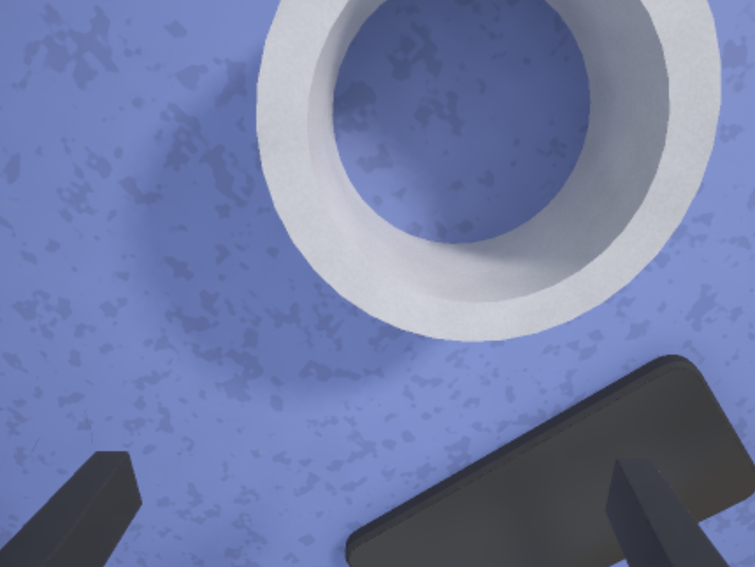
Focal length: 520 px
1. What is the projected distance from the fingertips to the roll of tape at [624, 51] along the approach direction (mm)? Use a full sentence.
For the fingertips to be even with the roll of tape, the arm must advance 63 millimetres.
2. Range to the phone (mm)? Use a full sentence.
The distance between the lens and the phone is 201 millimetres.
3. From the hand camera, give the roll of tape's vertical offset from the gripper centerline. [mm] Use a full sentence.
In the wrist camera image, the vertical offset of the roll of tape from the gripper's pointing line is 71 millimetres up.
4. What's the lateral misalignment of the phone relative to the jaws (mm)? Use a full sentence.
To be in line with the phone, the fingertips should slide 60 millimetres right.
